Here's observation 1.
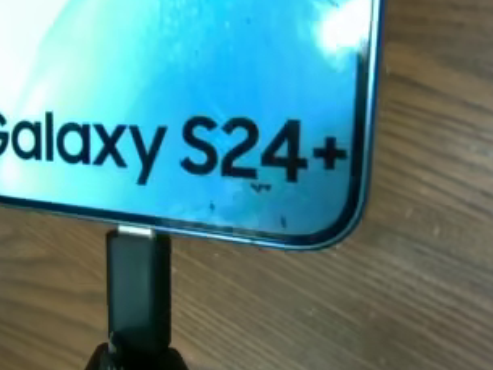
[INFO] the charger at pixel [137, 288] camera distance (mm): 84
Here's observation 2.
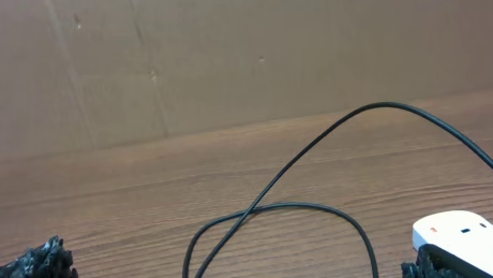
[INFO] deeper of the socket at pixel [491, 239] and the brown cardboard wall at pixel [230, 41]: brown cardboard wall
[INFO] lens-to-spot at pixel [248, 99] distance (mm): 620
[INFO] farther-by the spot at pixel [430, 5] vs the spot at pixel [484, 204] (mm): 190
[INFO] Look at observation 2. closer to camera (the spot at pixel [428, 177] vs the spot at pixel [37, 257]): spot at pixel [37, 257]
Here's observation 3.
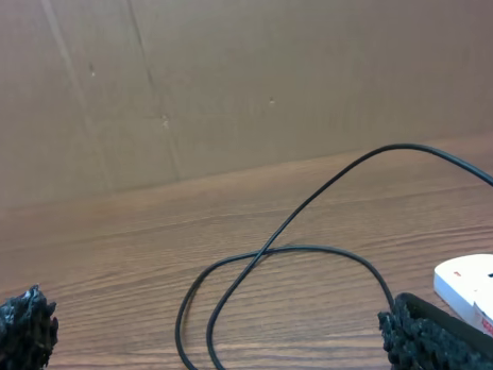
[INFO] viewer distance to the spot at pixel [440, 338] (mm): 76
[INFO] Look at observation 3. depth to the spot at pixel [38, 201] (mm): 682
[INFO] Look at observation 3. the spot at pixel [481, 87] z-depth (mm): 568
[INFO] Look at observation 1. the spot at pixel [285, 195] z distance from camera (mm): 77
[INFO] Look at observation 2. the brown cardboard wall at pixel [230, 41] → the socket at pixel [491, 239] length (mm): 452
